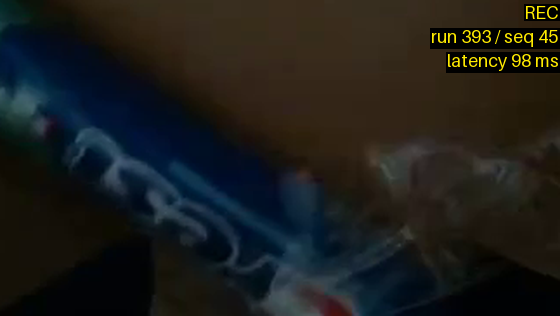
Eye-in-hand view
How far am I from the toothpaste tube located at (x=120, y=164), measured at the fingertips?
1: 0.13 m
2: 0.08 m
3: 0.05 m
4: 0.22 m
3: 0.05 m

